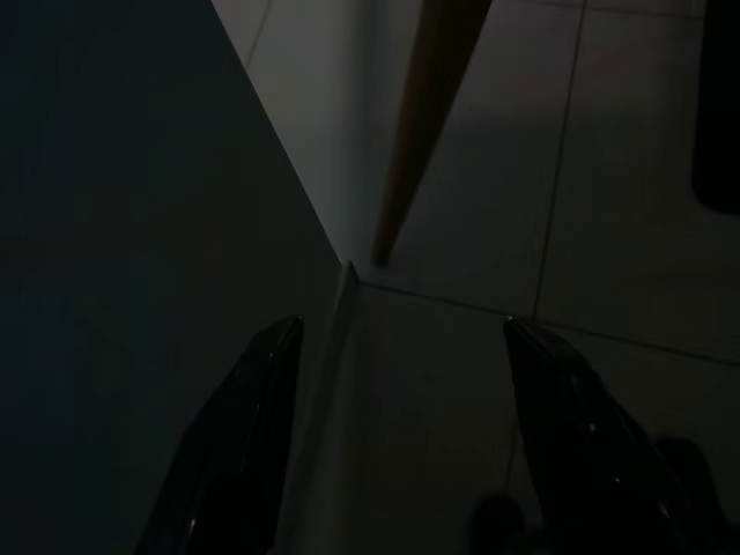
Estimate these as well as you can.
Q1. Which is closest to the camera between point 346,78 and the table leg at pixel 422,128? Tell me briefly.
A1. It's the table leg at pixel 422,128.

Q2. Point 412,293 closer than point 296,343? Answer yes or no.
A2. No.

Q3. From this vantage point, how far off is point 361,21? Tell me briefly.
A3. Roughly 873 millimetres from the viewpoint.

Q4. How far away from the viewer does point 443,24 sit? Tell me briefly.
A4. The camera is 344 millimetres from point 443,24.

Q5. distance camera point 249,46
Tell me briefly.
A5. Maybe 890 millimetres.

Q6. What is the depth value of point 220,390? Tell me briefly.
A6. Depth: 82 millimetres.

Q7. Measure the straight-line distance from point 412,293 to point 249,46. Tell me briefly.
A7. The distance is about 582 millimetres.

